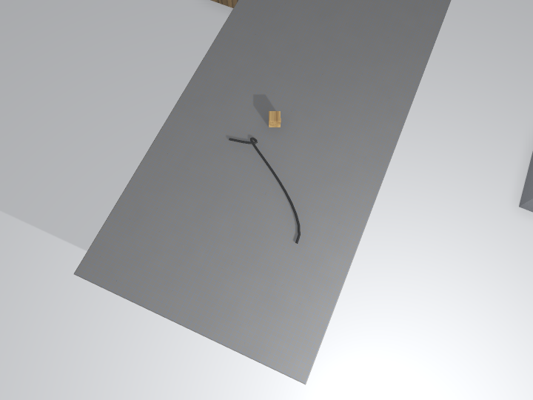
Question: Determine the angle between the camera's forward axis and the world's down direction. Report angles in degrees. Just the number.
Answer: 20

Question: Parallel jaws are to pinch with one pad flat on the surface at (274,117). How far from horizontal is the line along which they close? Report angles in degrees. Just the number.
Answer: 88

